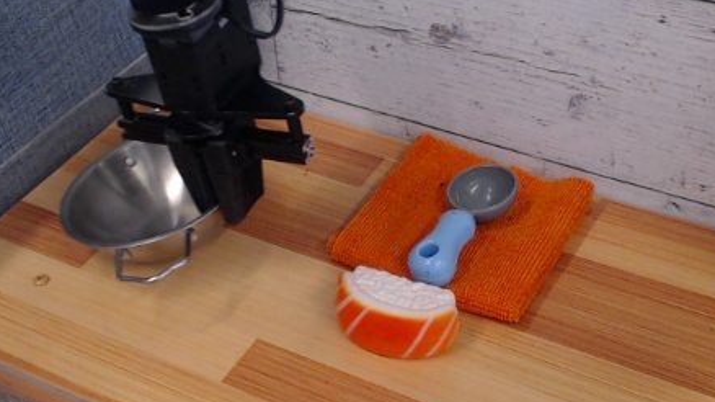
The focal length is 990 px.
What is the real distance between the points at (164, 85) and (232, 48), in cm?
3.5
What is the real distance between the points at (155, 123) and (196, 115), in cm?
4.3
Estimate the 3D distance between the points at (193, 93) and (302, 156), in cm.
5.5
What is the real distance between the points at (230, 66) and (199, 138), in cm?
3.9
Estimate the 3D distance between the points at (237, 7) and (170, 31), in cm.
4.4
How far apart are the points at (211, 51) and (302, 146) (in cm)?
5.7
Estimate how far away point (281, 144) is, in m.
0.450
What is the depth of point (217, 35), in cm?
43.0
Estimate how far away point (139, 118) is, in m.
0.481
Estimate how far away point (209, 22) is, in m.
0.413
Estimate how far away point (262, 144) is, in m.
0.452
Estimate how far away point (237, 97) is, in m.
0.449
